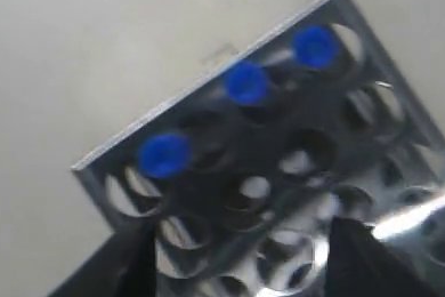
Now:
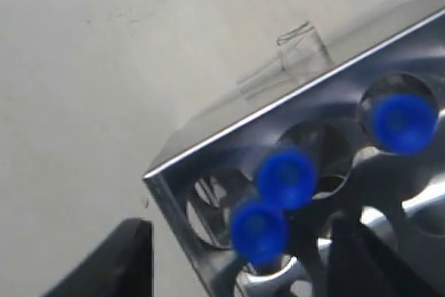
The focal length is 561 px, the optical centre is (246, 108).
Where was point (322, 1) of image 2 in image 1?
[240, 26]
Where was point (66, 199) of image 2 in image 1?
[37, 214]
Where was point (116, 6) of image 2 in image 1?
[68, 46]
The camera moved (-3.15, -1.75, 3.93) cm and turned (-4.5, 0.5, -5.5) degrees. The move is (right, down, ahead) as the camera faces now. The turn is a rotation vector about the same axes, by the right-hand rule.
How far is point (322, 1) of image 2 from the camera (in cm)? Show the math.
In image 1: (240, 26)
Lens distortion: small
Without the rotation = (240, 26) rotated by (4.5, -0.5, 5.5) degrees = (245, -20)
Shift in x = 245 - 322 = -77 px
Pixels from centre = 245 - 246 = -1 px
Depth = (focal length * move right - pixels from centre * move ahead) / shift = (561 * (-3.15) - (-1) * 3.93) / (-77) = (-1767.15 - (-3.93)) / (-77) = -1763.22 / (-77) = 22.9 cm
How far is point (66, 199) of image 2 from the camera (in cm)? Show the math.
In image 1: (37, 214)
Lens distortion: small
Without the rotation = (37, 214) rotated by (4.5, -0.5, 5.5) degrees = (27, 149)
Shift in y = 149 - 199 = -50 px
Pixels from centre = 149 - 108 = 41 px
Depth = (focal length * move down - pixels from centre * move ahead) / shift = (561 * (-1.75) - 41 * 3.93) / (-50) = (-981.75 - 161.13) / (-50) = -1142.88 / (-50) = 22.9 cm
